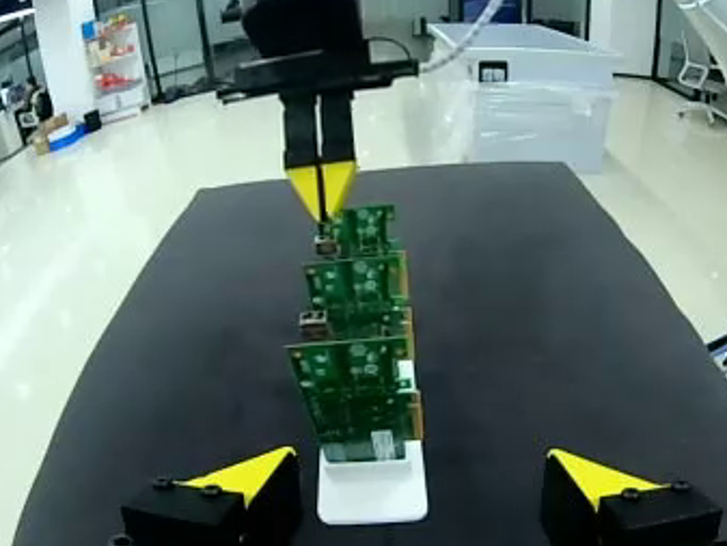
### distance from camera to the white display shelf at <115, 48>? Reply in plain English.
The white display shelf at <115, 48> lies at roughly 3.923 metres from the camera.

